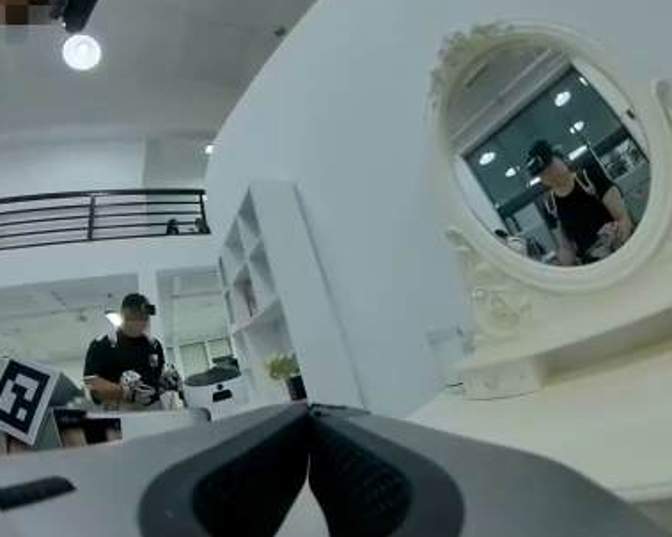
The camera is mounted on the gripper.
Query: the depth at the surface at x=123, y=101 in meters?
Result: approximately 3.27 m
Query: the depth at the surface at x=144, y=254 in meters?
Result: approximately 2.82 m
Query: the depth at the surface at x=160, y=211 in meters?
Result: approximately 3.30 m
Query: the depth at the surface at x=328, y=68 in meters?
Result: approximately 1.10 m
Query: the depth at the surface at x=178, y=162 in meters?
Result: approximately 4.10 m
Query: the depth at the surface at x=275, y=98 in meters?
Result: approximately 1.55 m
